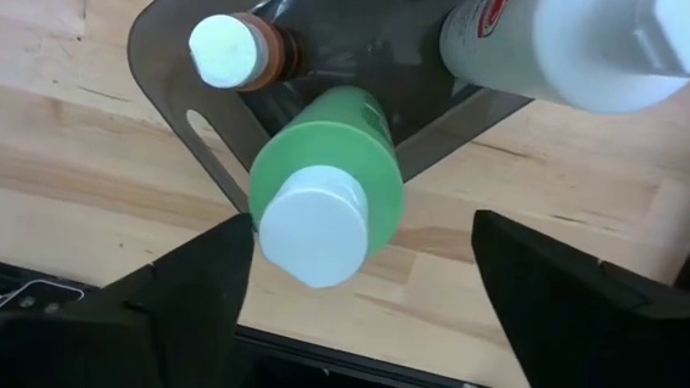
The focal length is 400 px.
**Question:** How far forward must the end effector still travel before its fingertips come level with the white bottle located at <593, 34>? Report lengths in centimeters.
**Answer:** 1.0 cm

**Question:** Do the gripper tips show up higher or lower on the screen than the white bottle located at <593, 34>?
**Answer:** lower

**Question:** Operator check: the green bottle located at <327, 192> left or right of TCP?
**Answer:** left

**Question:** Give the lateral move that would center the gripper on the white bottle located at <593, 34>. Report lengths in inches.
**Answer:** 2.2 in to the right

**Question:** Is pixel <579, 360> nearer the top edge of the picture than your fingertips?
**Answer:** no

